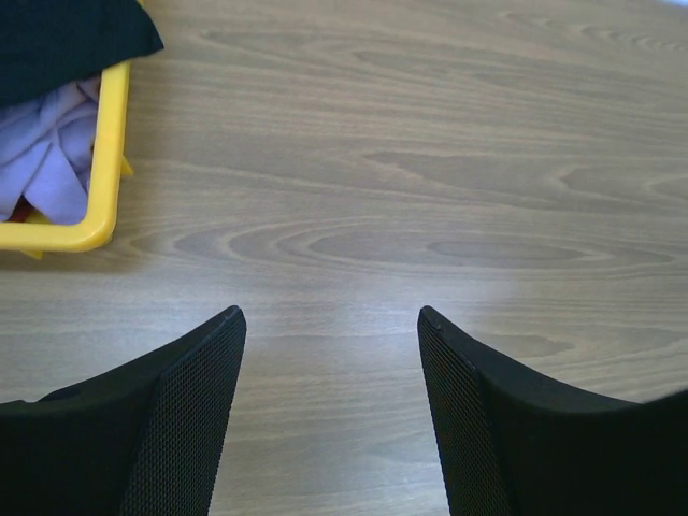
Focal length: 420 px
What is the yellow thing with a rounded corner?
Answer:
It looks like a bin or basket.
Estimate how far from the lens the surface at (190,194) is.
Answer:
29.6 cm
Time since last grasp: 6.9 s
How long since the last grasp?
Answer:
It has been 6.9 seconds since the last grasp.
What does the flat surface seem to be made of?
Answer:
It seems to be wood or a wood-look laminate.
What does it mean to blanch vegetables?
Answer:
Boil briefly, then chill in ice water.
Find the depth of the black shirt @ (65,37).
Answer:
22.6 cm
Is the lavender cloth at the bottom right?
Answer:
No, it's at the upper left.
